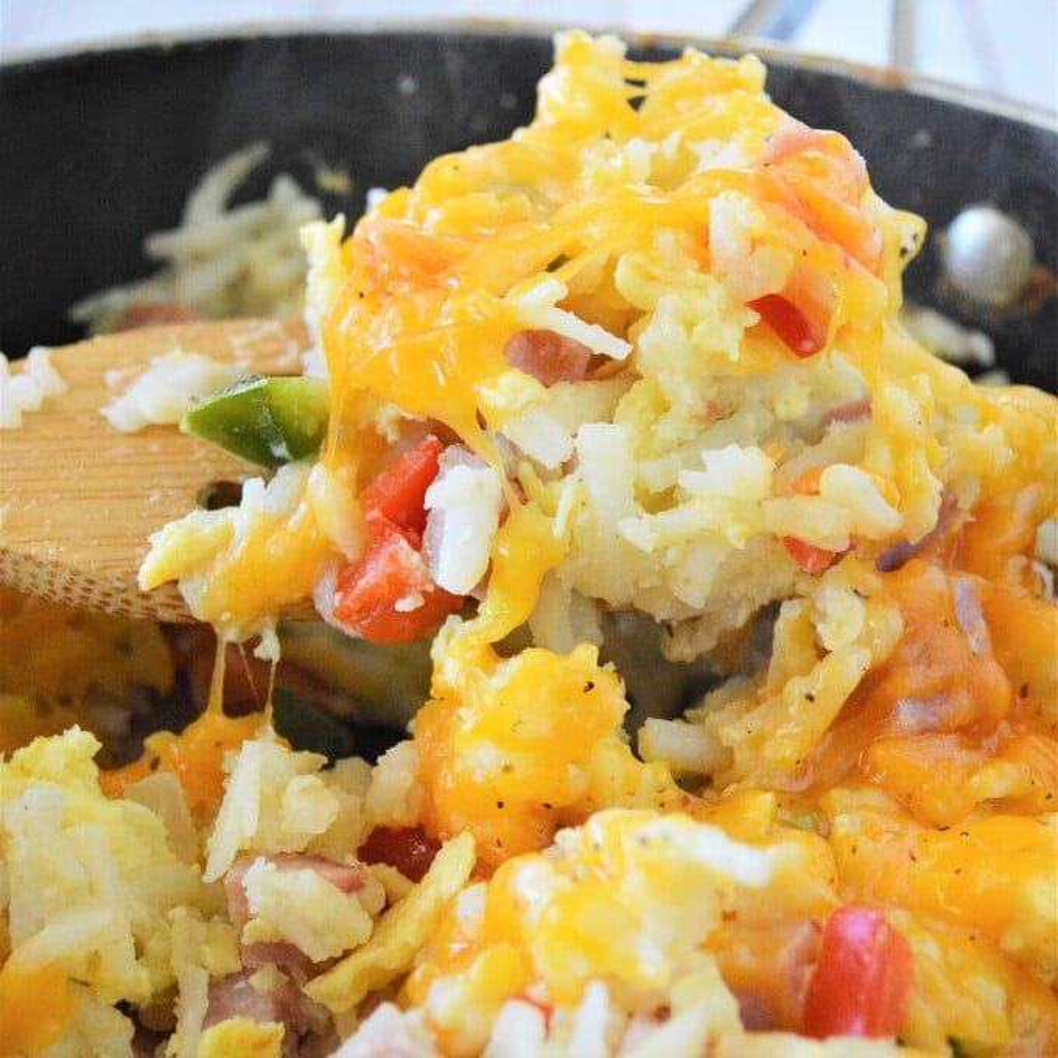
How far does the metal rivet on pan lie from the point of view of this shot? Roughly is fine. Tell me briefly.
About 0.26m.
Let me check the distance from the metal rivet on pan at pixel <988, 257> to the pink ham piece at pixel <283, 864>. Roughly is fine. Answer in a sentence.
My estimate is 0.12m.
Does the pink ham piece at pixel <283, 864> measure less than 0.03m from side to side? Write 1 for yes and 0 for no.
1
